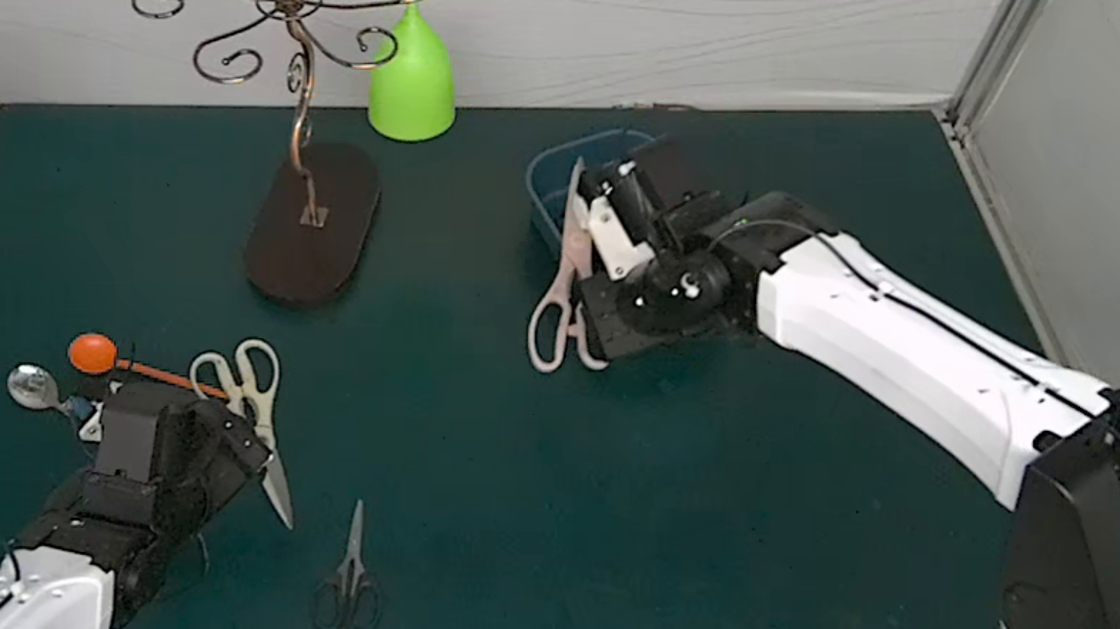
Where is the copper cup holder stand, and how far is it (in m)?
(311, 238), 1.108 m
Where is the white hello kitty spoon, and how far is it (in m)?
(33, 387), 0.988 m
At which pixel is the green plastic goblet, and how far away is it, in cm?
(413, 74), 94.5 cm
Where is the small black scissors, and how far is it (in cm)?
(345, 596), 87.2 cm
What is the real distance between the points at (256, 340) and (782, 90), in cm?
68.0
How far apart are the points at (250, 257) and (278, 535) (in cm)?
29.7
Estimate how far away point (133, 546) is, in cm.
64.7
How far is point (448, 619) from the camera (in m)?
0.859
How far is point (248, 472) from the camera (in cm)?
81.5
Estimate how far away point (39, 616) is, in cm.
55.8
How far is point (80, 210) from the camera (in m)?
1.148
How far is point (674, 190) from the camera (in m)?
0.691
